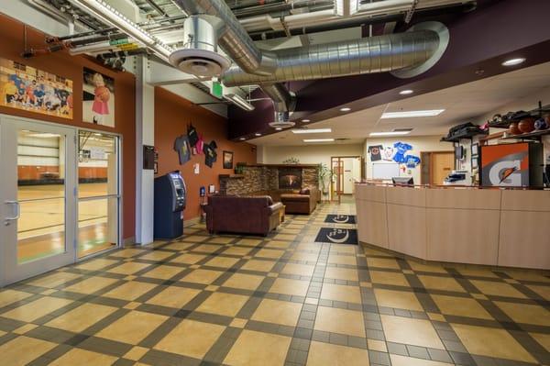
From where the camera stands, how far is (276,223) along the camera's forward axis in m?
6.34

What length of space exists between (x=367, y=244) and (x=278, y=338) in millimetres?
3204

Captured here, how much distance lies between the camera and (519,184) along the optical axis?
15.7 feet

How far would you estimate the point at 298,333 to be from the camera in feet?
7.67

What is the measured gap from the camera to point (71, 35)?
350cm

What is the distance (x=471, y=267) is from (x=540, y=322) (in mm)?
1446

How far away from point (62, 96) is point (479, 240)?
20.5 ft

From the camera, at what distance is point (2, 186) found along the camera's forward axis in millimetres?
3252

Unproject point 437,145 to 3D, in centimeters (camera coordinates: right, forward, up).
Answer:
(597, 1007, 138)

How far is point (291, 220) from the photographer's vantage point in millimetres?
7891

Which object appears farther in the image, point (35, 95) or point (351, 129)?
point (351, 129)

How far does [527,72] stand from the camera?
374 cm

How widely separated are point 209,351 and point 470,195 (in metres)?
3.82

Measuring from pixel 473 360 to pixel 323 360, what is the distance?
1.10 m

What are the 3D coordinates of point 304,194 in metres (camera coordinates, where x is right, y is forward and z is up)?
(0.99, 9.09, -0.36)

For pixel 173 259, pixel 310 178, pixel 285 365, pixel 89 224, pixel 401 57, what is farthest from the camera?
pixel 310 178

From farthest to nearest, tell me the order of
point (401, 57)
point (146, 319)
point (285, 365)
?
point (401, 57)
point (146, 319)
point (285, 365)

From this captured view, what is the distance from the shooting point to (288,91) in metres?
5.62

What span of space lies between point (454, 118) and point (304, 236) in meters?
4.90

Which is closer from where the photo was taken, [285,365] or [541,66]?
[285,365]

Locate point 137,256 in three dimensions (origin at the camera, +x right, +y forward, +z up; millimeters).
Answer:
(-2255, 4516, -1207)

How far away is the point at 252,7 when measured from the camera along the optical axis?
2.95 meters

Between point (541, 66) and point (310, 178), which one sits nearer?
point (541, 66)
